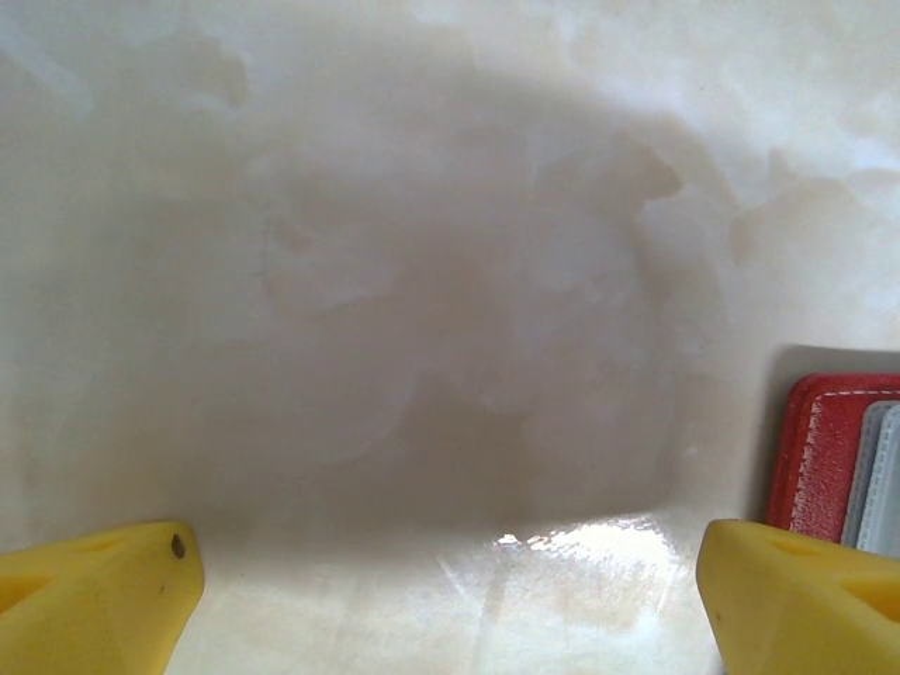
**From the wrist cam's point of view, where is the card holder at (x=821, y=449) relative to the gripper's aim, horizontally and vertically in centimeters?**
7 right, then 1 up

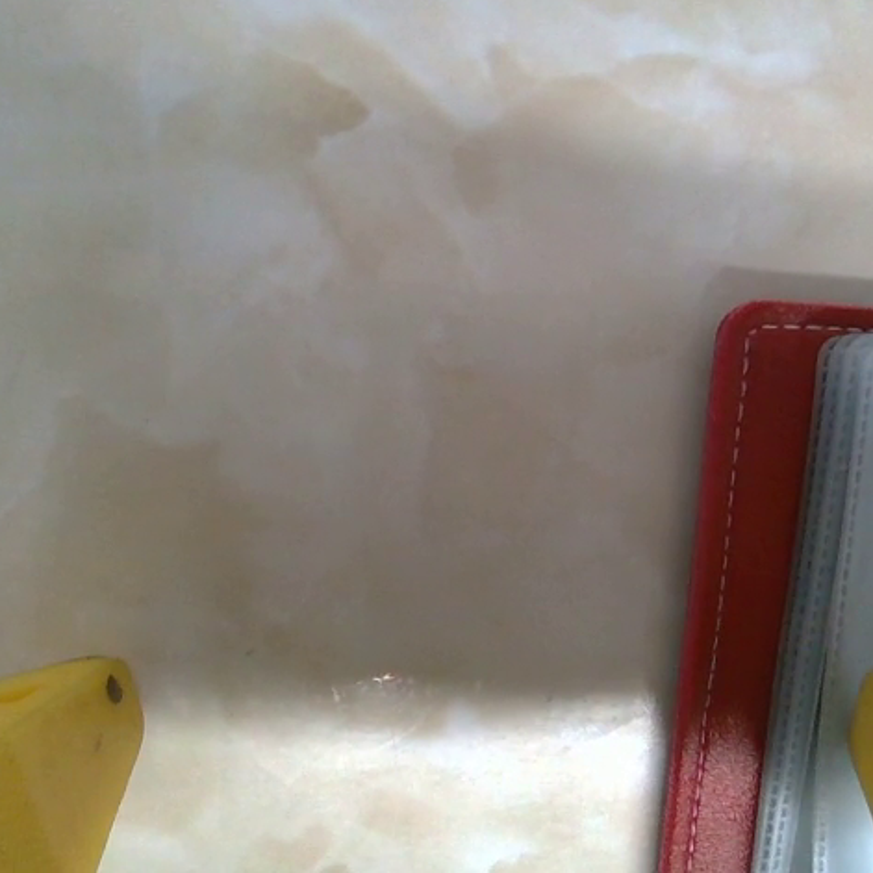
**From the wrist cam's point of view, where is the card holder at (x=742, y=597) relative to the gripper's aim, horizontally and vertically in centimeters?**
3 right, then 1 up

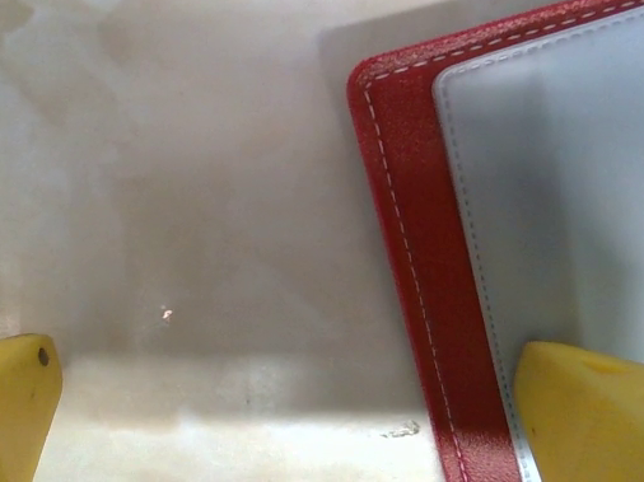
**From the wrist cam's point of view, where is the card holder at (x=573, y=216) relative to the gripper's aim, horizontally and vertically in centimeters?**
5 right, then 3 up

